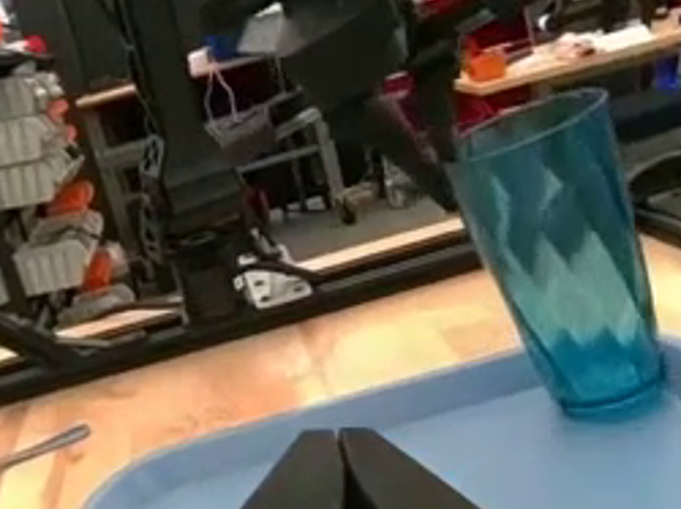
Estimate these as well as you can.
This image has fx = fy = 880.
### open gripper how much for the cup?
(1) 4.2 centimeters
(2) 7.0 centimeters
(3) 2.5 centimeters
2

### Longest side of the cup — how long?
(1) 102.9 centimeters
(2) 17.0 centimeters
(3) 56.4 centimeters
(4) 30.9 centimeters
2

